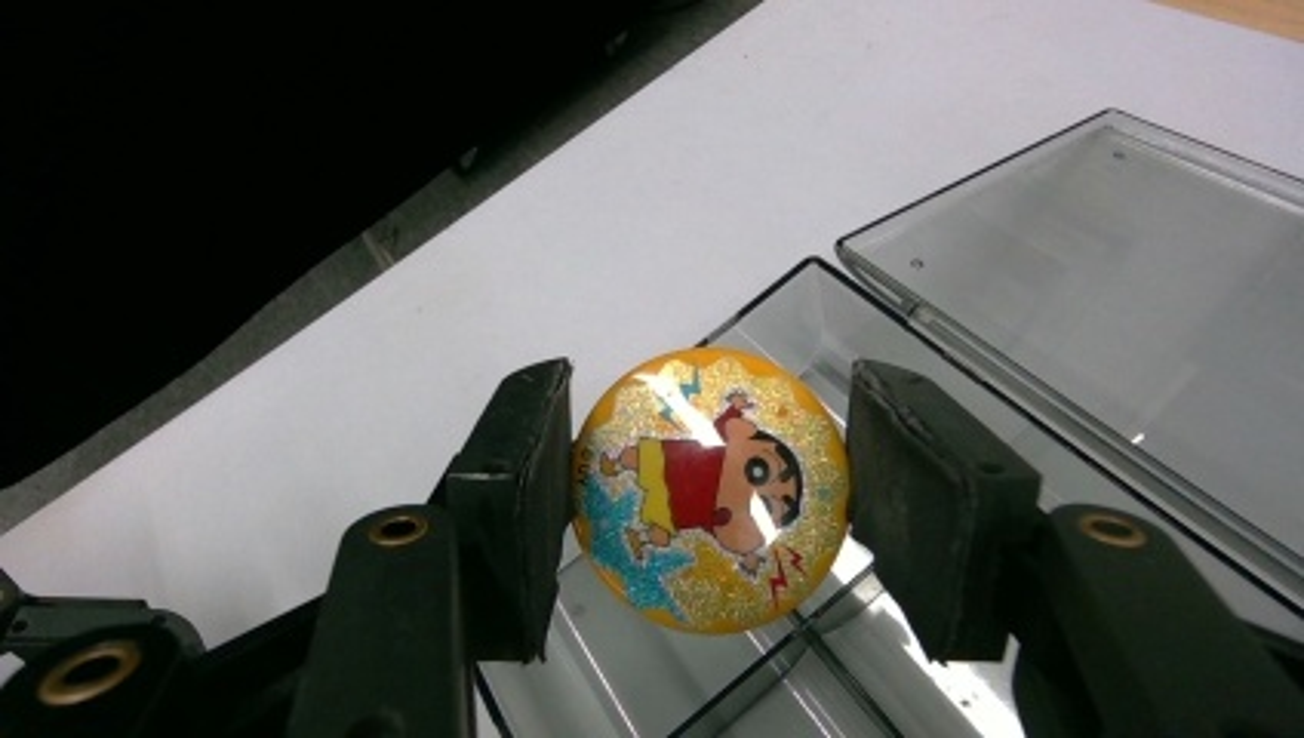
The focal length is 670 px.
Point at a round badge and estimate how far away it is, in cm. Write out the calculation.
Location: (711, 484)
Opposite edges: (710, 349), (710, 631)
Span in the image = 631 - 349 = 282 px
Real span ≈ 3.9 cm
Distance from the camera = focal length * real span / span in the image = 670 * 3.9 / 282 = 9.3 cm
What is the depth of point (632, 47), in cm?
146.5
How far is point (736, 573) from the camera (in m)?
0.09
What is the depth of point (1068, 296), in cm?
18.9
